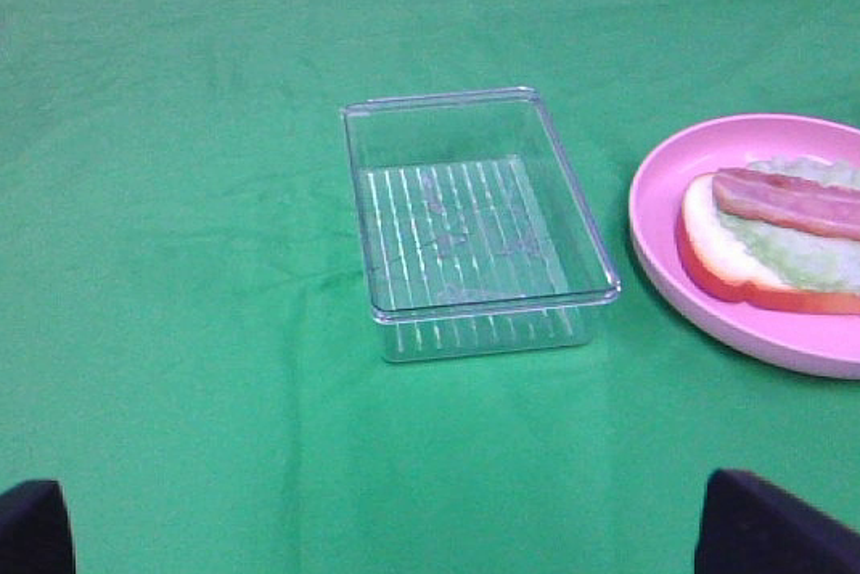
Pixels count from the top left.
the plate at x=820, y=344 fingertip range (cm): 40.8
